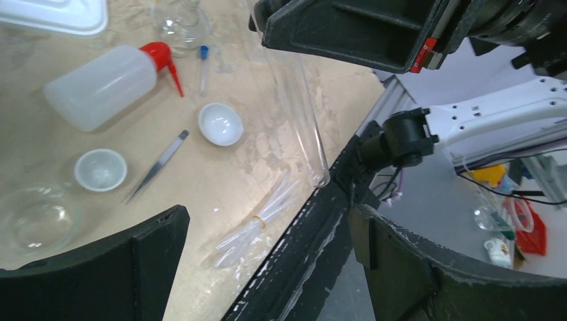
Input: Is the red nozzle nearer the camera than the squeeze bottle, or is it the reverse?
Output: the squeeze bottle
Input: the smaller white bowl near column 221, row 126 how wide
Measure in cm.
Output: 6.5 cm
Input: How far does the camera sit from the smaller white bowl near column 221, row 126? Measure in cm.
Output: 41.2 cm
